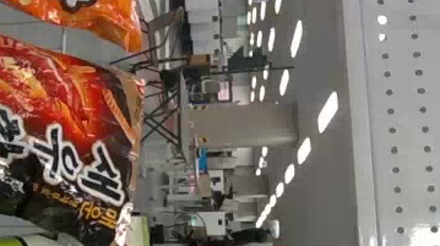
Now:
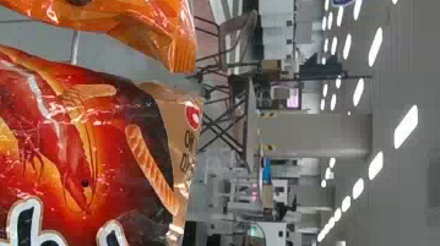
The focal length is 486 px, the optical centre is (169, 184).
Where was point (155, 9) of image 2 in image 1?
[116, 13]
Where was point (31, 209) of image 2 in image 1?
[57, 129]
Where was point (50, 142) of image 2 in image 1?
[63, 94]
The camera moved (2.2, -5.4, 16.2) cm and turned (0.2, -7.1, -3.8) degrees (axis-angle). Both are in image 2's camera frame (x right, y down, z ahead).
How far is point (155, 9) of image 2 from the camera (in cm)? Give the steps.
In image 1: (116, 13)
Lens distortion: small
Corrected for the turn = (116, 13) rotated by (-0.2, 7.1, 3.8) degrees = (188, 15)
Shift in x = 188 - 155 = 33 px
Pixels from centre = 188 - 169 = 19 px
Depth = (focal length * move right - pixels from centre * move ahead) / shift = (486 * 2.2 - 19 * 16.2) / 33 = (1069.2 - 307.8) / 33 = 761.4 / 33 = 23.1 cm
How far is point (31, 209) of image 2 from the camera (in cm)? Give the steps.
In image 1: (57, 129)
Lens distortion: small
Corrected for the turn = (57, 129) rotated by (-0.2, 7.1, 3.8) degrees = (123, 127)
Shift in x = 123 - 31 = 92 px
Pixels from centre = 123 - 169 = -46 px
Depth = (focal length * move right - pixels from centre * move ahead) / shift = (486 * 2.2 - (-46) * 16.2) / 92 = (1069.2 - (-745.2)) / 92 = 1814.4 / 92 = 19.7 cm
